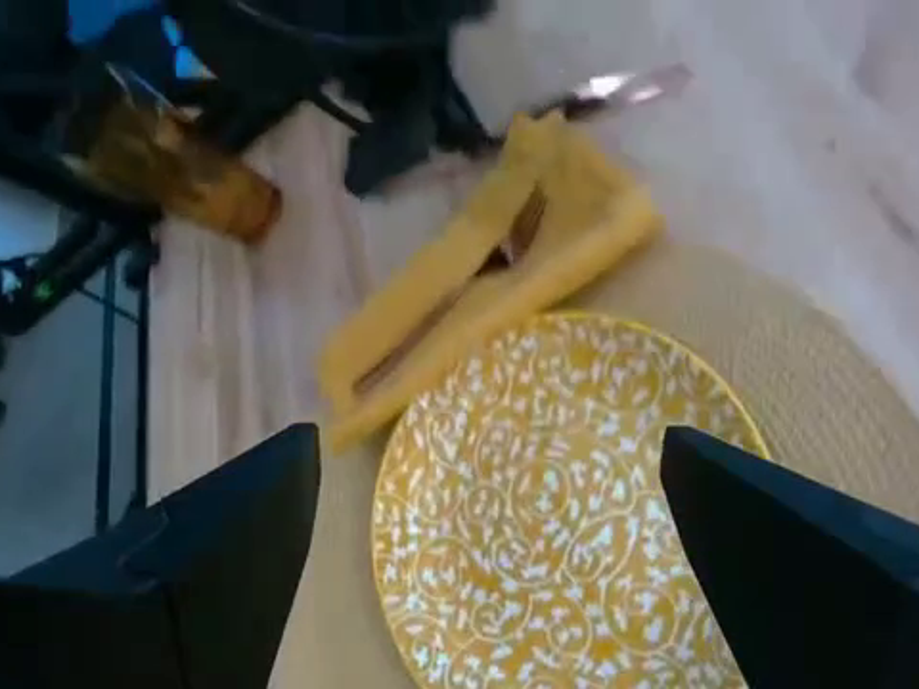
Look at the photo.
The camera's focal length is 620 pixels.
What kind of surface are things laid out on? A pale, wood-look tabletop
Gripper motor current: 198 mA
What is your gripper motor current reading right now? My gripper motor current reads 198 mA.
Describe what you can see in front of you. A yellow patterned plate sits on a beige mat, with a fork lying on a folded yellow napkin beside it. Two dark gripper fingers reach in over the plate from the bottom corners. At the upper left there is an amber-coloured object near some dark equipment.
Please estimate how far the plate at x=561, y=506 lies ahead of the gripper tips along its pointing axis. 177 millimeters
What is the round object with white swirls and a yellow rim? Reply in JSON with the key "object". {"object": "plate"}
